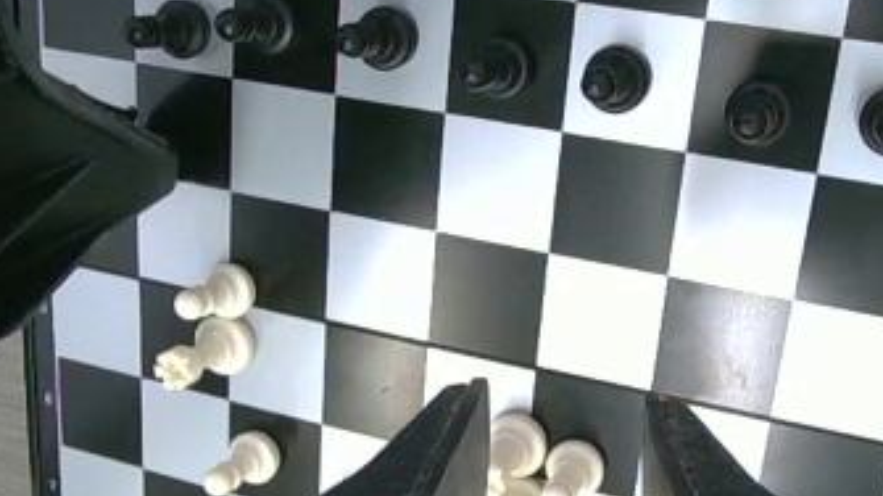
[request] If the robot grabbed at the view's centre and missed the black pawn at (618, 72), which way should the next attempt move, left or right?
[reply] right
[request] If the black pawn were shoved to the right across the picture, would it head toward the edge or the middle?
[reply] the edge
